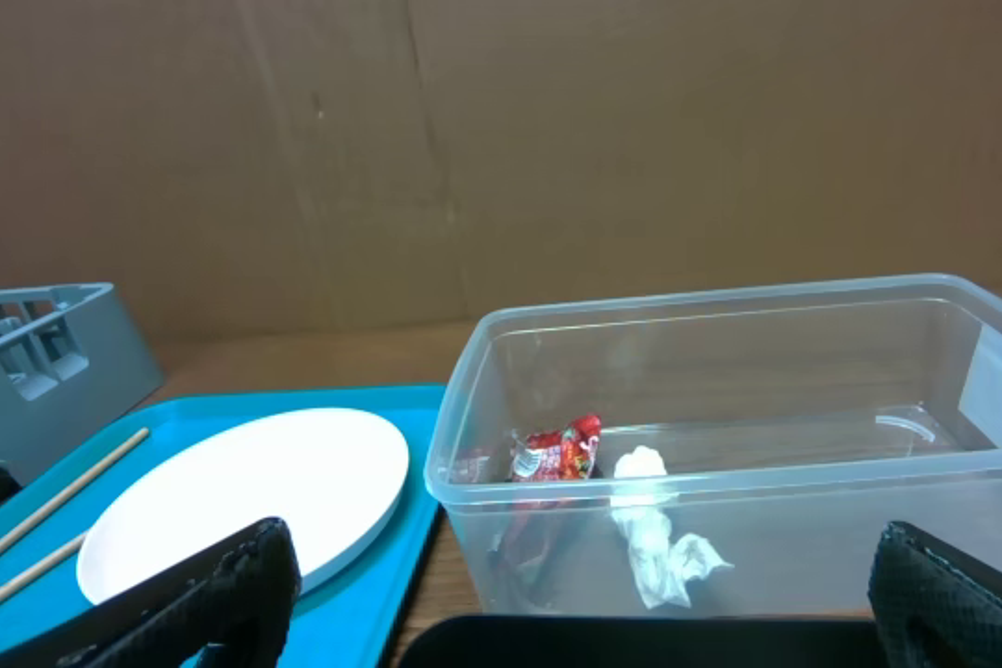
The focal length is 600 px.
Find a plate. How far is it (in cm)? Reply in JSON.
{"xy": [308, 466], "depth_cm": 42.5}
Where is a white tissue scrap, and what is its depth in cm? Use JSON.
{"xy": [667, 565], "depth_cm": 28.0}
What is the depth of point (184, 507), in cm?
39.2
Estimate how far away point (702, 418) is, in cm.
44.1
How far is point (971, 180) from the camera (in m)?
0.575
